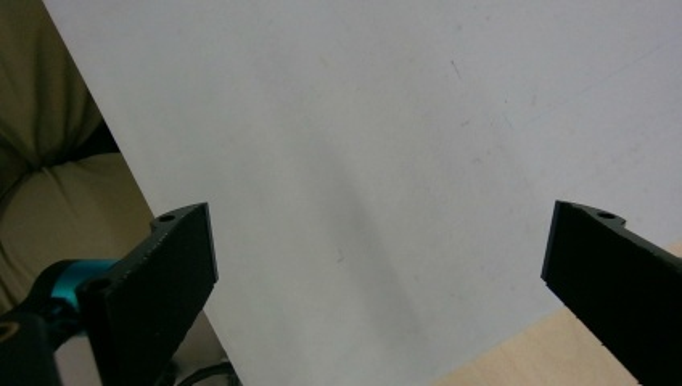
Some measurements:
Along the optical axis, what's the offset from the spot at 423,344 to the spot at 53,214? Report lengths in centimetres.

Around 12.4 cm.

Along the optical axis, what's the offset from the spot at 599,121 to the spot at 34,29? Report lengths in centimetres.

Around 13.2 cm.

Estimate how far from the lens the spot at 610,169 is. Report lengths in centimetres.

Around 24.3 cm.

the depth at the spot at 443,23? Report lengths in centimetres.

Around 25.1 cm.

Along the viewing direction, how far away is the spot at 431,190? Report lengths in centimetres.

Around 24.2 cm.

